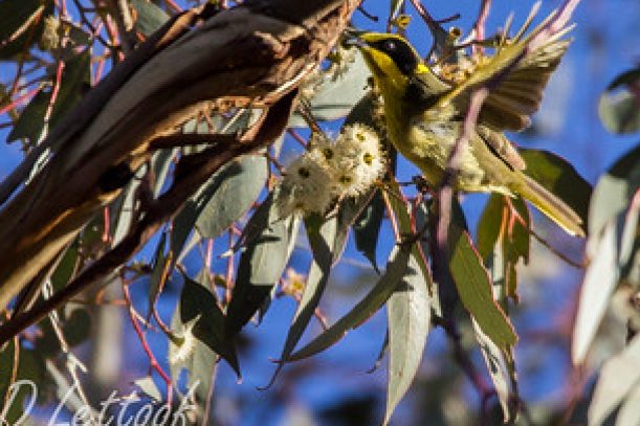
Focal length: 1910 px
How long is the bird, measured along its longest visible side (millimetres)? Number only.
150
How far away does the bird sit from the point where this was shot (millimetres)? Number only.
963
